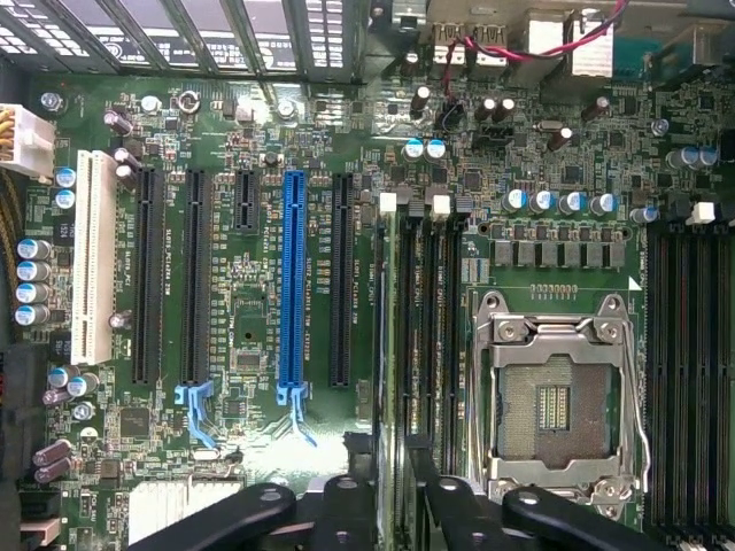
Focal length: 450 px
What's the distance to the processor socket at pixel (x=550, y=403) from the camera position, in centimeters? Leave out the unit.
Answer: 20.0
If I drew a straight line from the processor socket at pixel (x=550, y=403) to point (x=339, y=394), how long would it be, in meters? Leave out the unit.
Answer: 0.094
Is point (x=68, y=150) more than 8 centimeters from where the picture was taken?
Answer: yes
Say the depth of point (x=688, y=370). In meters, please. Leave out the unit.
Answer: 0.204
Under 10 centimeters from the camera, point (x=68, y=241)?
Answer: no
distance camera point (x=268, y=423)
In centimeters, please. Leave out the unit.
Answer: 19.6
